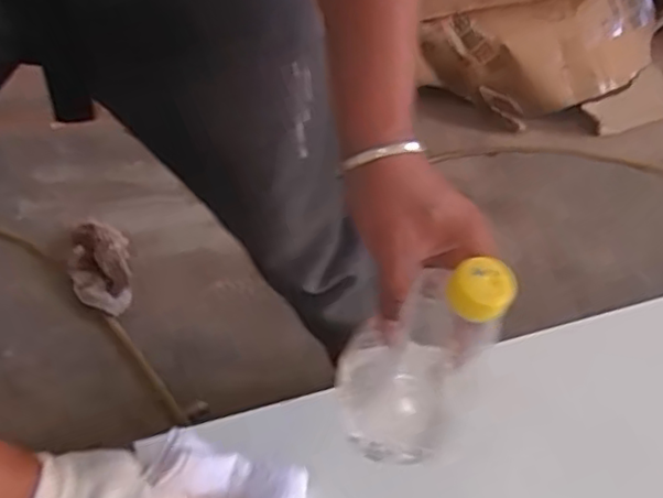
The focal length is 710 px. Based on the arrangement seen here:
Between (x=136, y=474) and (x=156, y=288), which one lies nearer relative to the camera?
(x=136, y=474)

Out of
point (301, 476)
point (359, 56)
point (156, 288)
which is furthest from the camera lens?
point (156, 288)

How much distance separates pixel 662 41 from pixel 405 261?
2013 millimetres

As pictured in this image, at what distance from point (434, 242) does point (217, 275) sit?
0.749 m

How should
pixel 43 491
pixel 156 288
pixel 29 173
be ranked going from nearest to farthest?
1. pixel 43 491
2. pixel 156 288
3. pixel 29 173

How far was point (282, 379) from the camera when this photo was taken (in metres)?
1.024

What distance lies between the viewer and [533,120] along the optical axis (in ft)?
5.447

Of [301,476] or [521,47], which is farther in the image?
[521,47]

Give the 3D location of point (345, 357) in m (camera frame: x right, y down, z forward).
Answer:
(0.010, 0.078, 0.510)

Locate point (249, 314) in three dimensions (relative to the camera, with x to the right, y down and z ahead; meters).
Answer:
(-0.124, 0.099, 1.072)

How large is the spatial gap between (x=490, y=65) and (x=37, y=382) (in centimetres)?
122.2

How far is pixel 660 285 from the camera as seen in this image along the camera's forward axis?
1.220 metres

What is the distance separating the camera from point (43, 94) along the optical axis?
1.513 metres

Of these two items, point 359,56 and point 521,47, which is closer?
point 359,56

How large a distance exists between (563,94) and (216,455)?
1377 millimetres

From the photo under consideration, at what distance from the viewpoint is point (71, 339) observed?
1116mm

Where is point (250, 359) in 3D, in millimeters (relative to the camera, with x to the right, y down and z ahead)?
(-118, 161, 1033)

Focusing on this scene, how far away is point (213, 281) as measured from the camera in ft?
3.719

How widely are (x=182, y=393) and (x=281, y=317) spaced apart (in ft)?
0.590

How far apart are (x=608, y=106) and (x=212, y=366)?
118.1cm

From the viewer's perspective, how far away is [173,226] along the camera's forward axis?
1429 mm

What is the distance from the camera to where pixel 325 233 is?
644 mm

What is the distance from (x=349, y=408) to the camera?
50.6 centimetres
